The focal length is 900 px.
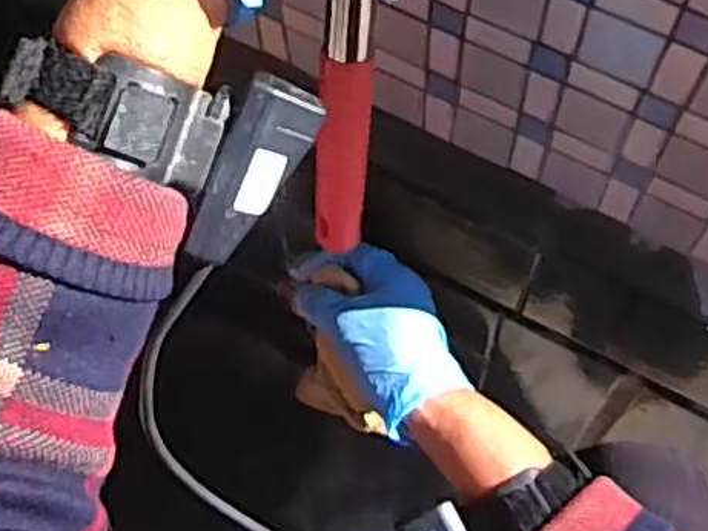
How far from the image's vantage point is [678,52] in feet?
1.398

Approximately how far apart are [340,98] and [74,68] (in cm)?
15.9

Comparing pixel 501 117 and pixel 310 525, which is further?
pixel 310 525

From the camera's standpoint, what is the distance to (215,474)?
1099 millimetres

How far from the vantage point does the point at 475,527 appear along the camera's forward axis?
0.493m

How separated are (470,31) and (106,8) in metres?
0.261

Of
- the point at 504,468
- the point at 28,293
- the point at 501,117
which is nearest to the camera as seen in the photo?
the point at 28,293

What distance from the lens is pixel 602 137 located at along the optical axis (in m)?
0.506

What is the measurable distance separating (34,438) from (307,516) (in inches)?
31.23

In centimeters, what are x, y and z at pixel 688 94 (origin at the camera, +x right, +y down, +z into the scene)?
(16.7, -8.5, 44.3)

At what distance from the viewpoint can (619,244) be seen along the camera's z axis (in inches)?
22.83

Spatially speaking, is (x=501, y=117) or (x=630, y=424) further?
(x=630, y=424)

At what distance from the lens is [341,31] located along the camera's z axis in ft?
1.283

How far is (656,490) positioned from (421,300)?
179 millimetres

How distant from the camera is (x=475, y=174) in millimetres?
601

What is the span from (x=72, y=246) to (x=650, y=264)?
0.399 meters

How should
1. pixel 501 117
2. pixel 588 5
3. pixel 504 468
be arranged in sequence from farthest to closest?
1. pixel 501 117
2. pixel 504 468
3. pixel 588 5

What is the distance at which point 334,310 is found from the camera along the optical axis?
1.793ft

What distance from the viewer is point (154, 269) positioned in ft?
1.014

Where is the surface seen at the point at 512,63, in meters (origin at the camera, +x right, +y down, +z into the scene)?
(0.088, -0.112, 0.498)

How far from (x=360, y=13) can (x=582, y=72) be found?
0.148 metres

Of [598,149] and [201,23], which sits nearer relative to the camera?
[201,23]

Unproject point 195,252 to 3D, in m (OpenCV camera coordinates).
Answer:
(-0.057, -0.005, 0.328)
